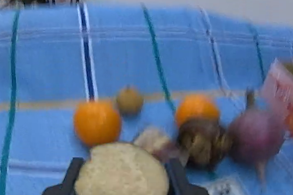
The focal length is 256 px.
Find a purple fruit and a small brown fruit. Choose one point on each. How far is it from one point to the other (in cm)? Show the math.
Purple fruit: pixel (256, 135), depth ≈ 18.1 cm
Small brown fruit: pixel (129, 100), depth ≈ 23.7 cm
Difference across the image ≈ 10.3 cm
Depth difference = 23.7 − 18.1 = 5.6 cm
Distance = √(difference across the image² + depth difference²) = √(10.3² + 5.6²) = 11.7 cm
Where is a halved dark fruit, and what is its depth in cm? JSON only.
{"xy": [122, 187], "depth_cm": 9.2}
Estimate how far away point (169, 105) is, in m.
0.262
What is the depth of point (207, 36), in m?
0.312
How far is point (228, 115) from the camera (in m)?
0.256
